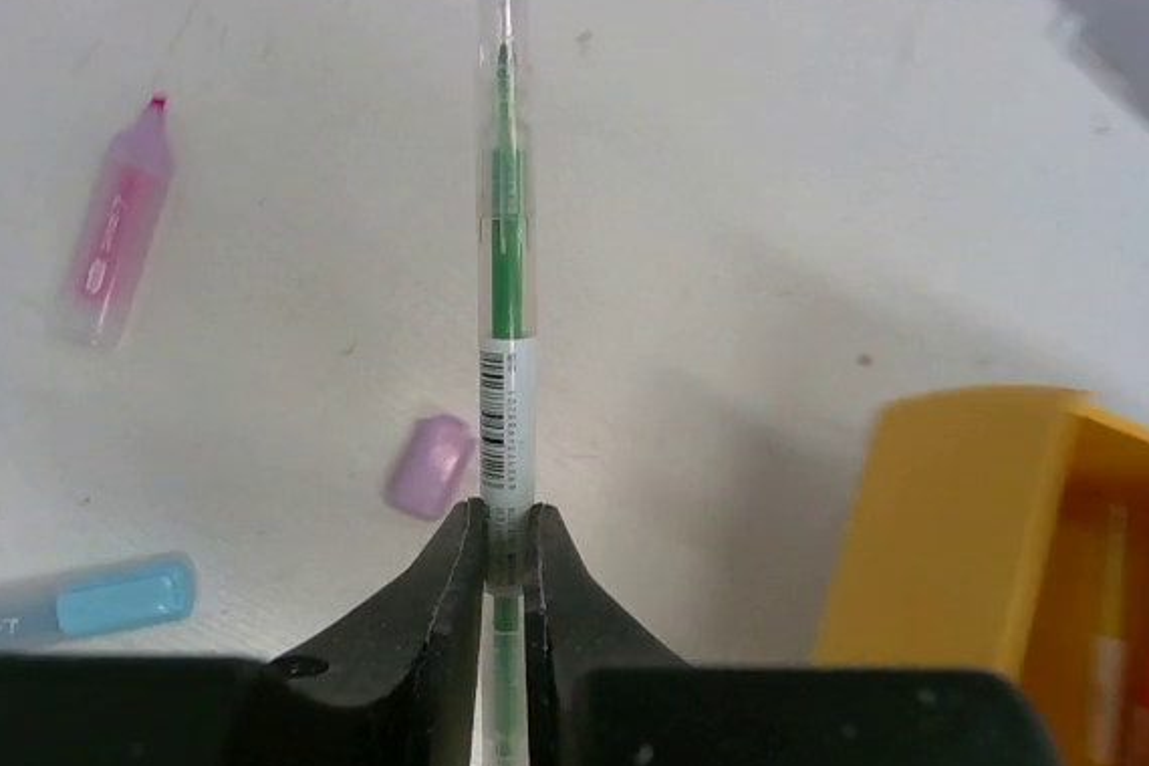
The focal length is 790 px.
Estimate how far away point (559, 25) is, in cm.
35.8
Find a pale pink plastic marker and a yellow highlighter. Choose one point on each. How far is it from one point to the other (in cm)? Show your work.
Pale pink plastic marker: at (93, 303), depth: about 29.8 cm
Yellow highlighter: at (1111, 650), depth: about 30.0 cm
Offset in the image plane: about 41.1 cm
Depth offset = 30.0 - 29.8 = 0.2 cm
Straight-line distance = sqrt(offset in the image plane^2 + depth offset^2) = sqrt(41.1^2 + 0.2^2) = 41.1 cm
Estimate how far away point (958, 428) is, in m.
0.245
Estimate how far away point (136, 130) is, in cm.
30.7
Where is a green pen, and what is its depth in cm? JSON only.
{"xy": [506, 317], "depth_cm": 13.5}
